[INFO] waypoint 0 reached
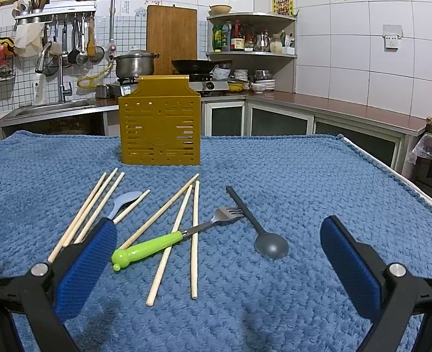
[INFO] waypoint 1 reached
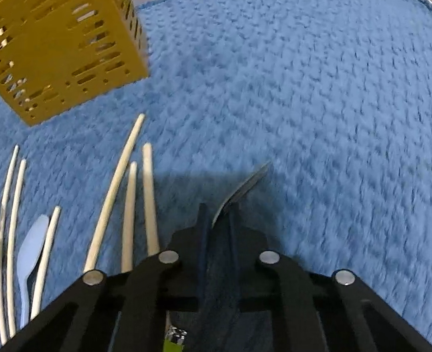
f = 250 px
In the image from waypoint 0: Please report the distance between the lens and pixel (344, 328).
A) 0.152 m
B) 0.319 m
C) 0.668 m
A)
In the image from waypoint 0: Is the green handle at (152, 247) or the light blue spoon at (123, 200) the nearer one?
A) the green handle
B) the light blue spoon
A)
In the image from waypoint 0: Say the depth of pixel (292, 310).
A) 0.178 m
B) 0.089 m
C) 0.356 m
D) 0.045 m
A)
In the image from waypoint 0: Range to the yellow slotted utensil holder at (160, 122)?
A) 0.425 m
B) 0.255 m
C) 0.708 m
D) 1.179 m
A)
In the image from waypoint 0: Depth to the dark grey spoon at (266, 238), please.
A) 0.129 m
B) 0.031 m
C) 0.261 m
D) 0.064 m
C)
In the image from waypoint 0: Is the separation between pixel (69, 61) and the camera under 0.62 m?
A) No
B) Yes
A)
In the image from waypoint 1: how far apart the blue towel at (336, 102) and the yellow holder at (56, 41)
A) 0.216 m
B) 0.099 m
A)
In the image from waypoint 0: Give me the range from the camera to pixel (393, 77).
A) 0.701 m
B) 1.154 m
B)
